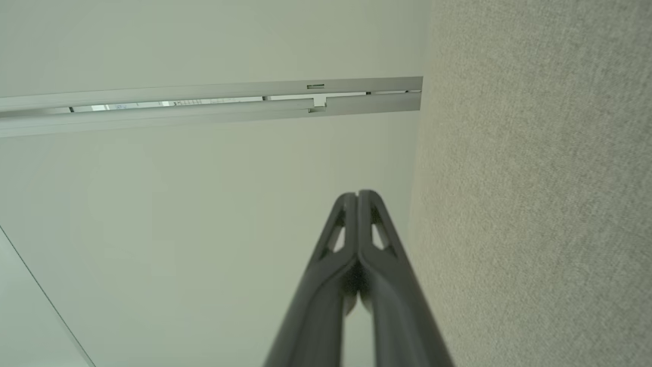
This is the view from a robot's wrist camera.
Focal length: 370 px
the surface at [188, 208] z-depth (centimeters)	88.7
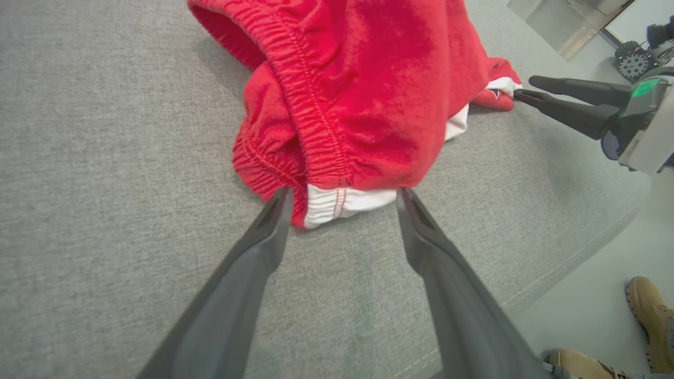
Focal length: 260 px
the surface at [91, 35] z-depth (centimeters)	13.3
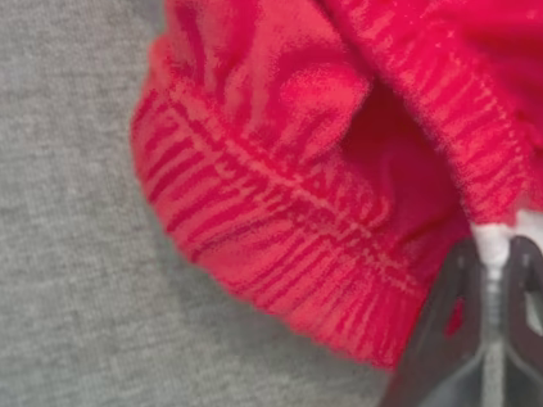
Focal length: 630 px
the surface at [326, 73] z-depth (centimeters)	9.6
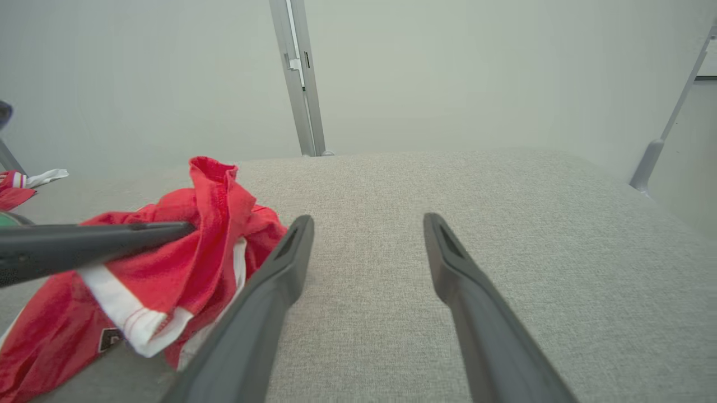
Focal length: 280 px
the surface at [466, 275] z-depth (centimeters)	7.8
